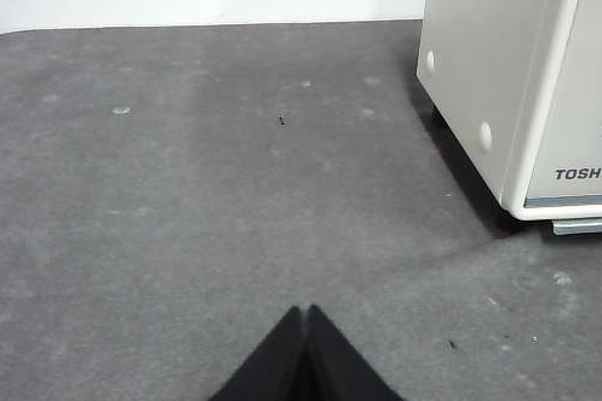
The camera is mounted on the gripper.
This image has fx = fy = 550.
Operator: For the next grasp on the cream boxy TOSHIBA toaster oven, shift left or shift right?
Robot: right
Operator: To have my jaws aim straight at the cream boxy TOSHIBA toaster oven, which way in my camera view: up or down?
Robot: up
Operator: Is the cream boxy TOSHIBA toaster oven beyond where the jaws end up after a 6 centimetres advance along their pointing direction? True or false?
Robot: True.
